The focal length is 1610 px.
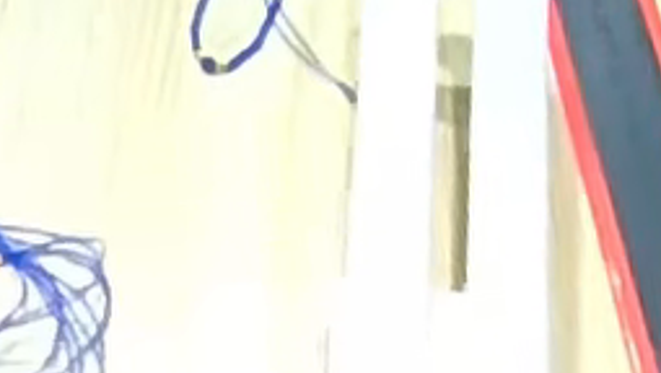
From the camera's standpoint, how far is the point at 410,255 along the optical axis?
0.385m

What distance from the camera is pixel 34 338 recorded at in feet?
1.241

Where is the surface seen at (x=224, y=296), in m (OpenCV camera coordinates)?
(-0.026, 0.027, 0.391)

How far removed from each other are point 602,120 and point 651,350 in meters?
0.073

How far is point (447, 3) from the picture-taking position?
407 mm

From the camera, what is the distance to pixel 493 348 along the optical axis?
1.194 ft

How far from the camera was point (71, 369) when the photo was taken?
1.234ft

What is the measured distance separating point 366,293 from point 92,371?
67 millimetres

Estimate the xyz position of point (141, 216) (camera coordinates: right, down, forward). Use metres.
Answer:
(-0.048, 0.008, 0.406)

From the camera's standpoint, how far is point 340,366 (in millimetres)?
373

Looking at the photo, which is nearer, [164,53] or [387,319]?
[387,319]

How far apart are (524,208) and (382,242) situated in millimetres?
35

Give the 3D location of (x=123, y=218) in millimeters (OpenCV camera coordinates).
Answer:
(-52, 8, 405)

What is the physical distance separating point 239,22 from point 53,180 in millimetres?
74

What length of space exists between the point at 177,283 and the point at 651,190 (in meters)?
0.128

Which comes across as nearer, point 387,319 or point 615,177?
point 387,319

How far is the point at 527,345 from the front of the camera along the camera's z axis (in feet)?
1.196

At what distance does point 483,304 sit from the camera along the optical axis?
0.368 meters

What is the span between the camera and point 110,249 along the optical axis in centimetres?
39.8

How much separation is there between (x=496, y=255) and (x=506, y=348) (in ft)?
0.076
